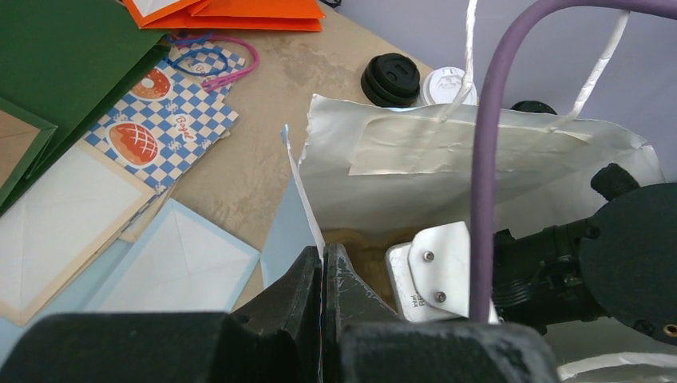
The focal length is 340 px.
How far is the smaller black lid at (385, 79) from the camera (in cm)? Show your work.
Physical size ≈ 8.7 cm
Endpoints: (361, 79), (419, 79)
Size in the image = 419 − 361 = 58 px
Depth = focal length × physical size ÷ size in the image = 340 × 8.7 ÷ 58 = 51.0 cm
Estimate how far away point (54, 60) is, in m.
0.338
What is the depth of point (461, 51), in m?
0.601
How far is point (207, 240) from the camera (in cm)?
34.5
